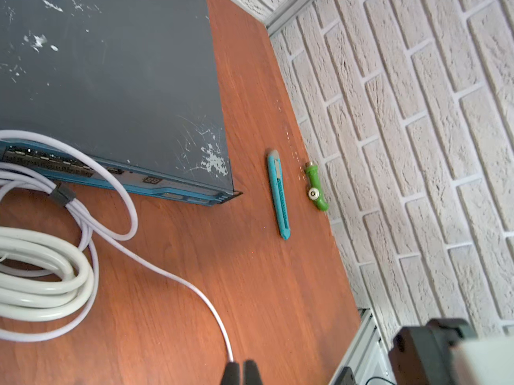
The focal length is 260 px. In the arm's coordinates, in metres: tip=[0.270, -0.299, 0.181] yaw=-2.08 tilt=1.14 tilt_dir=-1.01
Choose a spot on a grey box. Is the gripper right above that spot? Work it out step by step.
Grey box: pixel (75, 57)
Where the gripper would land: (83, 361)
Gap right in the picture ≈ -0.072 m
Gap up in the picture ≈ 0.199 m
Picture right, in the arm's axes = (cos(yaw), sin(yaw)) = (cos(-2.08), sin(-2.08)) = (-0.487, -0.873)
Picture up, in the arm's axes = (-sin(yaw), cos(yaw)) = (0.873, -0.487)
Move = gap right * picture right + gap up * picture up = -0.072 * (-0.487, -0.873) + 0.199 * (0.873, -0.487) = (0.209, -0.034) m
Target = tip + move = (0.270, -0.299) + (0.209, -0.034) = (0.479, -0.333) m
Distance to move = sqrt(0.209^2 + (-0.034)^2) = 0.212 m
Lined up (within 0.02 m)? 0.212 >= 0.02, so no
